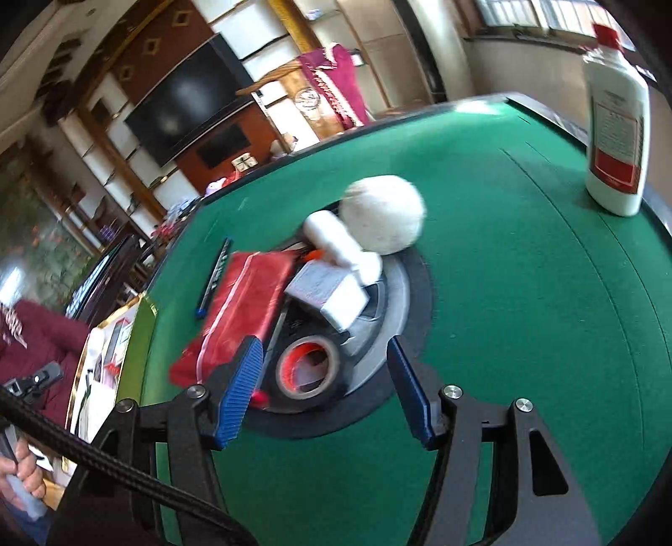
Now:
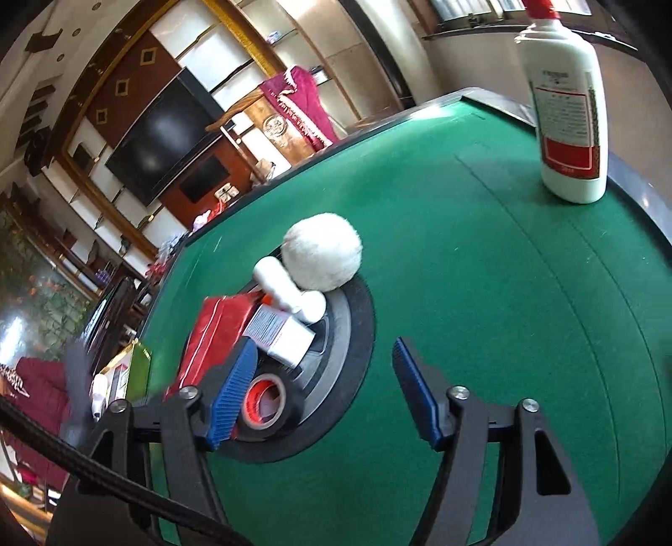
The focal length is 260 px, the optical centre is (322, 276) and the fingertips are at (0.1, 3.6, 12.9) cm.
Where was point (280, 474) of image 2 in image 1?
[317, 451]
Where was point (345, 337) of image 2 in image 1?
[401, 304]
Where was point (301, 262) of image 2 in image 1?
[365, 218]
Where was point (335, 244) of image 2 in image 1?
[402, 205]
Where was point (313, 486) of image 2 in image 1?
[352, 465]
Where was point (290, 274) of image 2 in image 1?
[350, 230]
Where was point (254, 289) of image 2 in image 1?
[293, 247]
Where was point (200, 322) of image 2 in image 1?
[227, 276]
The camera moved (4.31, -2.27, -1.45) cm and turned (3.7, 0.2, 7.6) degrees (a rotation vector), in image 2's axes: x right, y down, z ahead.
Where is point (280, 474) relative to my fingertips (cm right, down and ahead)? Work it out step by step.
Same point in image 1: (317, 451)
Lens distortion: too large to triangulate
Depth ~ 14.9 cm
Right of the camera ~ -3.1 cm
Down from the camera ~ 14.6 cm
From the fingertips = (right, down, depth) - fingertips = (-3.1, 14.6, 14.9) - (0.1, 3.6, 12.9) = (-3.2, 11.0, 2.0) cm
If I closed now, would that point be between the fingertips? no
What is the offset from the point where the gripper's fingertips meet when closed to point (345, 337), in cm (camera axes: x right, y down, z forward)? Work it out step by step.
Same point in image 1: (401, 304)
Lens distortion: small
Without the rotation = (401, 304) rotated by (-3.7, -0.2, -7.6) degrees = (405, 310)
Parallax in x = 405 - 345 = 60 px
Pixels from centre = 405 - 322 = 83 px
Depth = (focal length * move right - pixels from centre * move ahead) / parallax = (260 * 4.31 - 83 * (-1.45)) / 60 = (1120.6 - (-120.35)) / 60 = 1240.95 / 60 = 20.7 cm
Right of the camera ~ 1.9 cm
Down from the camera ~ 5.0 cm
From the fingertips = (right, down, depth) - fingertips = (1.9, 5.0, 20.7) - (0.1, 3.6, 12.9) = (1.8, 1.4, 7.8) cm
If I closed now, would that point be between the fingertips? no
